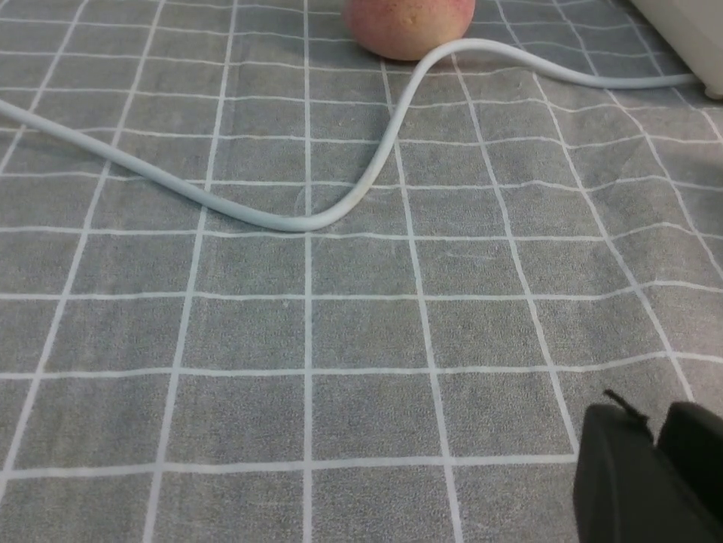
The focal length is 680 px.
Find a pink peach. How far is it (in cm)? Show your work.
Position in the image: (408, 26)
Endpoints: (349, 30), (466, 30)
Span in pixels = 466 − 349 = 117 px
Real span ≈ 7.0 cm
Distance = focal length × real span ÷ span in pixels = 680 × 7.0 ÷ 117 = 40.7 cm
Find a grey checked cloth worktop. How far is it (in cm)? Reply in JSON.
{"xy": [196, 316], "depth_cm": 25.8}
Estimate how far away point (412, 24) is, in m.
0.388
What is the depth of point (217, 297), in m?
0.266
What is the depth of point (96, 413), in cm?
22.2
